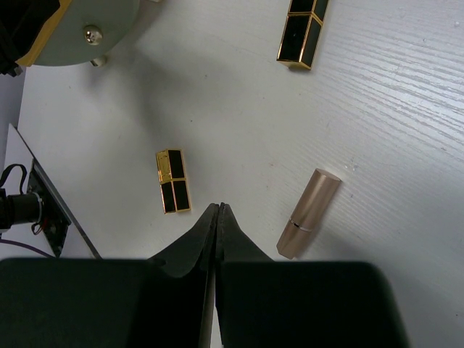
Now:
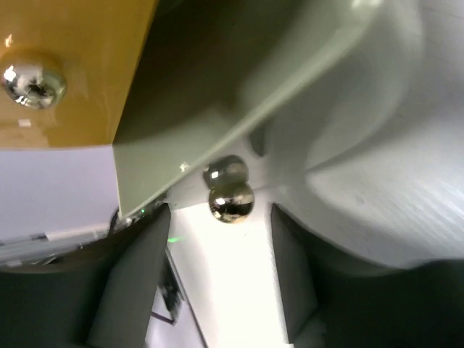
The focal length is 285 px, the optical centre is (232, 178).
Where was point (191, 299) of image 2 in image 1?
[80, 217]
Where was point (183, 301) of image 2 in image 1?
[72, 225]
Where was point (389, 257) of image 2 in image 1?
[174, 105]
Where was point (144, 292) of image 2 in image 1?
on the gripper
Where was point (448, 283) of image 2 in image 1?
on the gripper
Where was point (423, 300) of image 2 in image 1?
on the gripper
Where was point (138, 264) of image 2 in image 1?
on the gripper
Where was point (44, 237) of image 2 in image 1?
out of view
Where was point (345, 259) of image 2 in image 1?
on the gripper
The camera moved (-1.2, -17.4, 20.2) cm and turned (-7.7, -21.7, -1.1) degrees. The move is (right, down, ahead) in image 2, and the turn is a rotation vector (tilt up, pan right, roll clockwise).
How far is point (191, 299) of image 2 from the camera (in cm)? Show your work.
In image 1: (80, 217)
Lens distortion: small
Corrected for the turn = (80, 217) rotated by (7.7, 21.7, 1.1) degrees = (201, 174)
Disparity in y = 174 - 299 = -125 px
Pixels from centre = 174 - 178 = -4 px
Depth = (focal length * move down - pixels from centre * move ahead) / disparity = (285 * (-17.4) - (-4) * 20.2) / (-125) = (-4959 - (-80.8)) / (-125) = -4878.2 / (-125) = 39.0 cm
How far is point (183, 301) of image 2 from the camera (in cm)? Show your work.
In image 1: (72, 225)
Lens distortion: small
Corrected for the turn = (72, 225) rotated by (7.7, 21.7, 1.1) degrees = (195, 181)
Disparity in y = 181 - 301 = -120 px
Pixels from centre = 181 - 178 = 3 px
Depth = (focal length * move down - pixels from centre * move ahead) / disparity = (285 * (-17.4) - 3 * 20.2) / (-120) = (-4959 - 60.6) / (-120) = -5019.6 / (-120) = 41.8 cm
